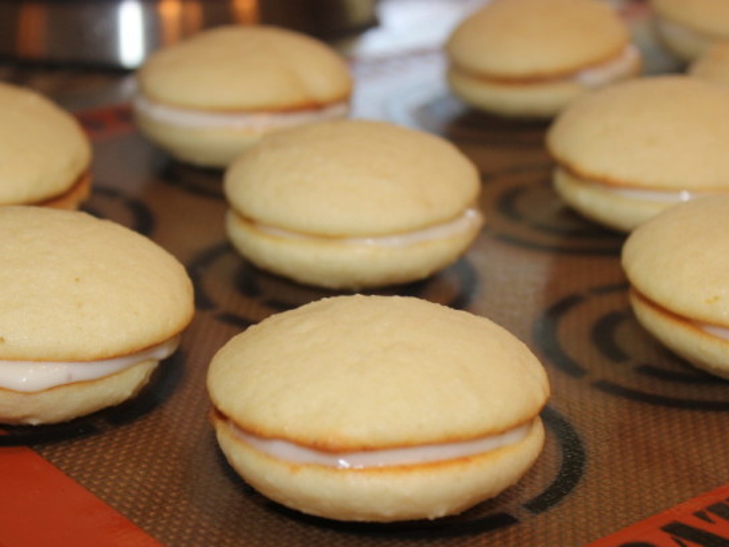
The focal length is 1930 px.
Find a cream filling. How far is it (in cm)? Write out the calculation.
Pixel: (384, 453)
Endpoints: (244, 442), (530, 431)
Apparent size = √((530 − 244)² + (442 − 431)²) = 286 px
Actual size ≈ 5.1 cm
Depth = focal length × actual size ÷ apparent size = 1930 × 5.1 ÷ 286 = 34.4 cm
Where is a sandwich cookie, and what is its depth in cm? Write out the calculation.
Pixel: (377, 408)
Endpoints: (213, 403), (539, 411)
Apparent size = √((539 − 213)² + (411 − 403)²) = 326 px
Actual size ≈ 5.9 cm
Depth = focal length × actual size ÷ apparent size = 1930 × 5.9 ÷ 326 = 34.9 cm
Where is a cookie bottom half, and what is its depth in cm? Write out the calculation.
Pixel: (383, 483)
Endpoints: (245, 480), (518, 480)
Apparent size = 518 − 245 = 273 px
Actual size ≈ 4.9 cm
Depth = focal length × actual size ÷ apparent size = 1930 × 4.9 ÷ 273 = 34.6 cm
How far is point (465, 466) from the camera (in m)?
0.345
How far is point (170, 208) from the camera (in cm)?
51.0
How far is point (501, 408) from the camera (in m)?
0.350
